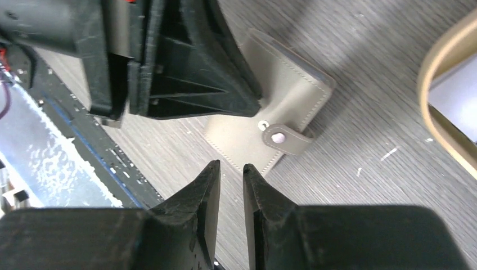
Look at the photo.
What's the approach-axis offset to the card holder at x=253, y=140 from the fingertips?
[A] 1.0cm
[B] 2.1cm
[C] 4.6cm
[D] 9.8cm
C
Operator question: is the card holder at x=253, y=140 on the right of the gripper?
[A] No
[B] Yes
B
